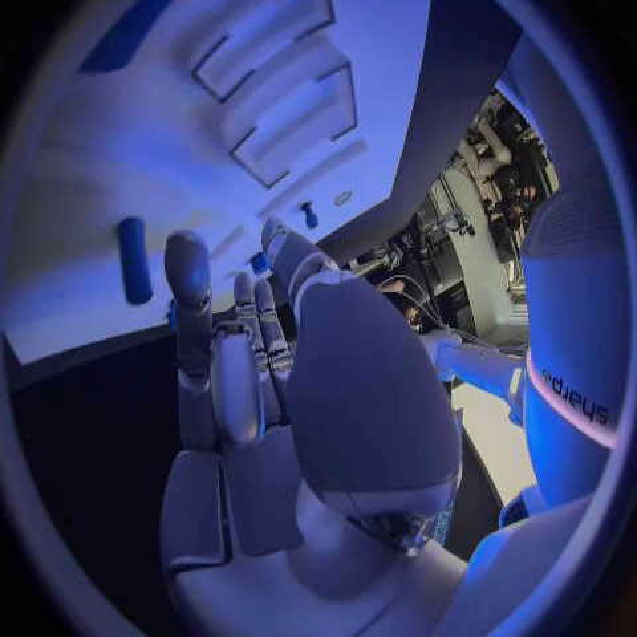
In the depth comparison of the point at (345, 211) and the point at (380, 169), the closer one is the point at (380, 169).
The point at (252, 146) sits 6.9 centimeters from the camera.
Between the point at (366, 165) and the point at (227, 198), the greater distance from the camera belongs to the point at (366, 165).
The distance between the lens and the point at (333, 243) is 36.1 centimeters.
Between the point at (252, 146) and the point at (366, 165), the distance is 13.1 centimeters.
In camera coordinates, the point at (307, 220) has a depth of 16.4 centimeters.
